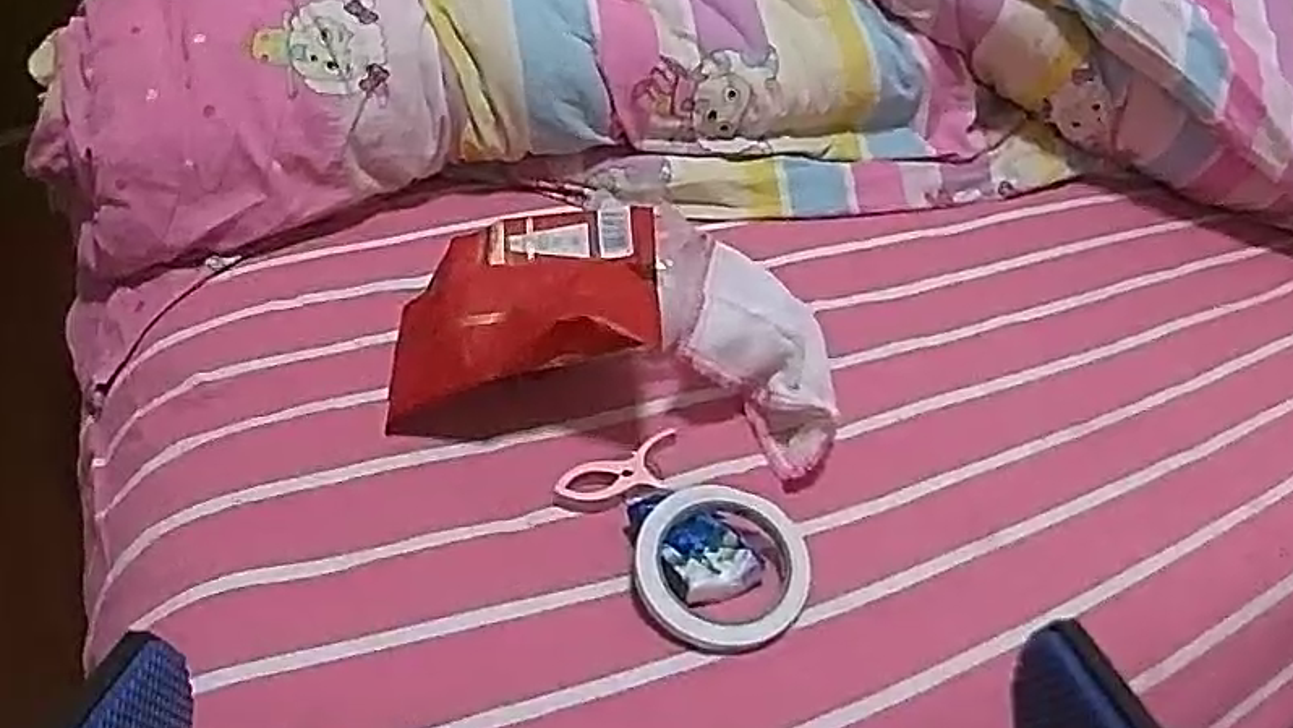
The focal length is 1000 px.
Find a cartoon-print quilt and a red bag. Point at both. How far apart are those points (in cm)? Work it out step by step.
Cartoon-print quilt: pixel (773, 26), depth ~ 89.6 cm
Red bag: pixel (540, 289), depth ~ 64.6 cm
Difference in the image plane ~ 33.4 cm
Depth difference = 89.6 - 64.6 = 25.0 cm
Total distance = sqrt(difference in the image plane**2 + depth difference**2) = sqrt(33.4**2 + 25.0**2) = 41.7 cm
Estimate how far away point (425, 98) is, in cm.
83.0
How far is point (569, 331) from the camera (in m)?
0.620
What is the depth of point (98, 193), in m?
0.767
